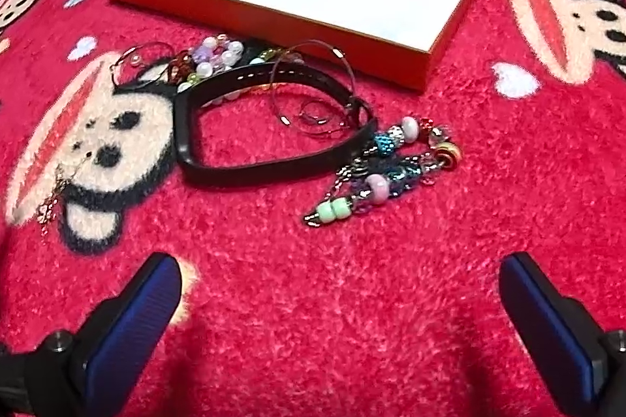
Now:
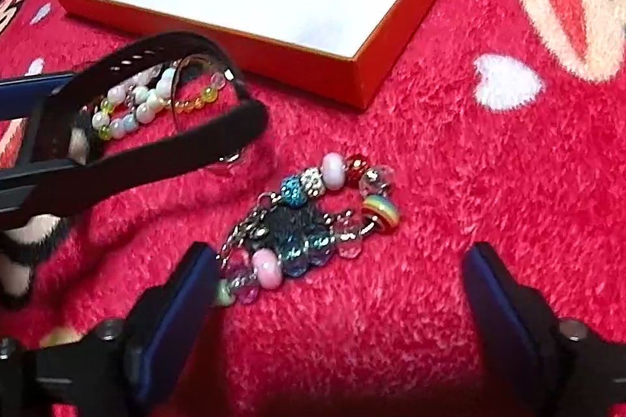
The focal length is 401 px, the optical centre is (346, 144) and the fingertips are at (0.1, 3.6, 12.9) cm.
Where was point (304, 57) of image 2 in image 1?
[389, 48]
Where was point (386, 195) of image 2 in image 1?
[450, 143]
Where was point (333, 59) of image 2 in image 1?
[412, 51]
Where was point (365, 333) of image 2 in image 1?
[451, 230]
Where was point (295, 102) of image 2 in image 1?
[367, 85]
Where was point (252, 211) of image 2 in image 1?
[352, 156]
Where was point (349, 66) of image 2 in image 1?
[425, 57]
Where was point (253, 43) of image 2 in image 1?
[347, 36]
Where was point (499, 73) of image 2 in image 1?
[510, 75]
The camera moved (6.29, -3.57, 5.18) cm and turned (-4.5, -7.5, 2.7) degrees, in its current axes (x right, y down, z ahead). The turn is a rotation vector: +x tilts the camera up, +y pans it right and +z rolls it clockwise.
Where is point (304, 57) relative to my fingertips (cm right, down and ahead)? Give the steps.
In image 1: (389, 48)
Lens distortion: small
Without the rotation = (389, 48) rotated by (4.5, 7.5, -2.7) degrees = (439, 8)
Disparity in x = 439 - 304 = 135 px
Pixels from centre = 439 - 346 = 93 px
Depth = (focal length * move right - pixels from centre * move ahead) / disparity = (401 * 6.29 - 93 * 5.18) / 135 = (2522.29 - 481.74) / 135 = 2040.55 / 135 = 15.1 cm
Right of the camera = (x - centre x) * depth / focal length = (304 - 346) * 15.1 / 401 = -1.6 cm
Down from the camera = (y - centre y) * depth / focal length = (57 - 144) * 15.1 / 401 = -3.3 cm
Offset = (right, down, depth) - fingertips = (-1.6, -3.3, 15.1) - (0.1, 3.6, 12.9) = (-1.7, -6.9, 2.2) cm
Between the fingers? no
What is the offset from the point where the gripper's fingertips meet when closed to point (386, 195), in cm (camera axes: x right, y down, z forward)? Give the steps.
In image 1: (450, 143)
Lens distortion: small
Without the rotation = (450, 143) rotated by (4.5, 7.5, -2.7) degrees = (508, 104)
Disparity in x = 508 - 386 = 122 px
Pixels from centre = 508 - 346 = 162 px
Depth = (focal length * move right - pixels from centre * move ahead) / disparity = (401 * 6.29 - 162 * 5.18) / 122 = (2522.29 - 839.16) / 122 = 1683.13 / 122 = 13.8 cm
Right of the camera = (x - centre x) * depth / focal length = (386 - 346) * 13.8 / 401 = 1.4 cm
Down from the camera = (y - centre y) * depth / focal length = (195 - 144) * 13.8 / 401 = 1.8 cm
Offset = (right, down, depth) - fingertips = (1.4, 1.8, 13.8) - (0.1, 3.6, 12.9) = (1.3, -1.8, 0.9) cm
Between the fingers? maybe
